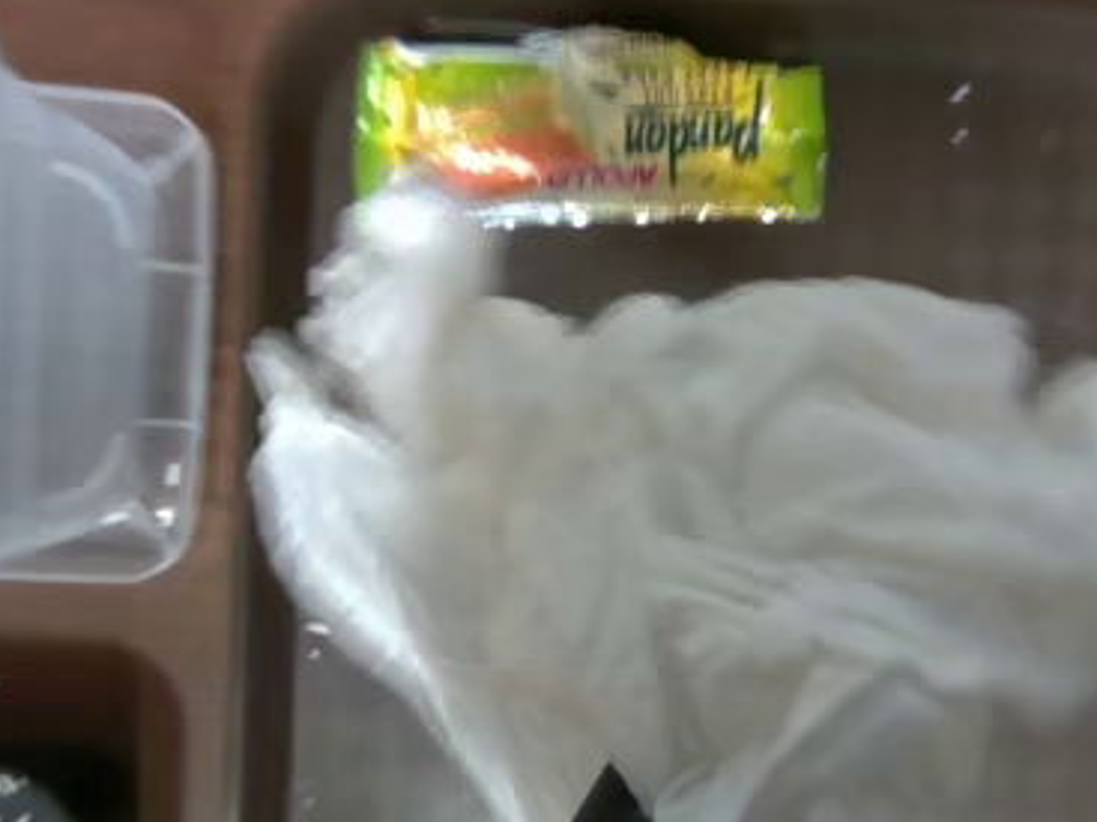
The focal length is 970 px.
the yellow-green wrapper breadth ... 2.0 inches.
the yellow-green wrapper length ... 5.2 inches.
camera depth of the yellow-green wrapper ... 10.6 inches.
